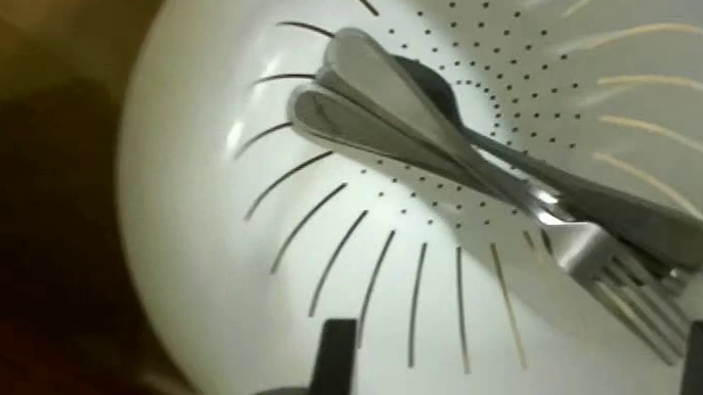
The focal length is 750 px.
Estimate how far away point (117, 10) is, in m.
0.378
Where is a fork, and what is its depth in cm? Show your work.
Location: (361, 74)
Opposite edges: (320, 72), (675, 300)
Size in the image = √((675 − 320)² + (300 − 72)²) = 422 px
True size ≈ 19.6 cm
Depth = focal length × true size / size in the image = 750 × 19.6 / 422 = 34.8 cm
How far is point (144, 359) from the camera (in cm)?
47.4
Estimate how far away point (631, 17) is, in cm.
32.3
